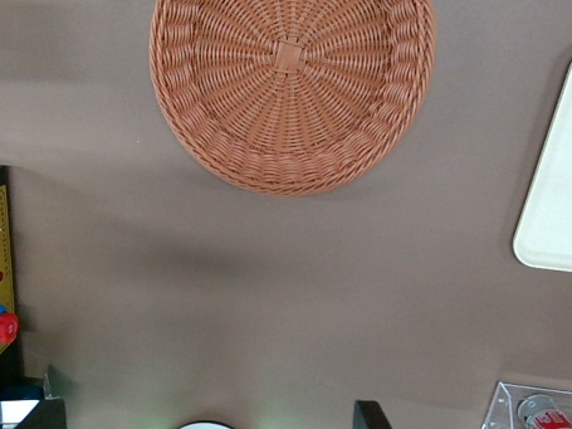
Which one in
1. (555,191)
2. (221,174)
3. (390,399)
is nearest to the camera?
(221,174)

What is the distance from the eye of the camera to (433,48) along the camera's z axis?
1.681 ft

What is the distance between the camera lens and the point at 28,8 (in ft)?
1.825

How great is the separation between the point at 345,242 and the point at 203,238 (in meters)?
0.185

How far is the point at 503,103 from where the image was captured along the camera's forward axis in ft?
1.906

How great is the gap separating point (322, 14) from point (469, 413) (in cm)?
57.8

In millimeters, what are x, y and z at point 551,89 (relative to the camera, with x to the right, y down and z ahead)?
(294, -137, 576)

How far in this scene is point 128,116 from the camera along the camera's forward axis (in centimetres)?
59.0

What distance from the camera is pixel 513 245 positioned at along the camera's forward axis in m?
0.628

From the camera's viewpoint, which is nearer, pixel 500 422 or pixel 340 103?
pixel 340 103

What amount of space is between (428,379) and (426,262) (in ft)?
0.595

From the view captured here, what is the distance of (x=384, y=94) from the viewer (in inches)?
22.25

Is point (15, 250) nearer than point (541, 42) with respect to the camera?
No

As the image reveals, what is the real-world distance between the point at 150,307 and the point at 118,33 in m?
0.355

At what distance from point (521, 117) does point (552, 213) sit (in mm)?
126

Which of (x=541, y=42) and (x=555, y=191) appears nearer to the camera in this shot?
(x=541, y=42)

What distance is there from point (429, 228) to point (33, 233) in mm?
522

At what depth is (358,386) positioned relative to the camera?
0.699 m

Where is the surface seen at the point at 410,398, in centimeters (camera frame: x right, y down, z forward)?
(18.0, 26.7, 70.4)

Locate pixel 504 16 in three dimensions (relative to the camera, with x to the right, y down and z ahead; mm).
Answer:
(232, -209, 555)

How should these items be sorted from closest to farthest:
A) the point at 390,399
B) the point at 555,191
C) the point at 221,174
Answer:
the point at 221,174, the point at 555,191, the point at 390,399

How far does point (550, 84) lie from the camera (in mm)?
575

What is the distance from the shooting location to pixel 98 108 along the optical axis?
58.8 cm
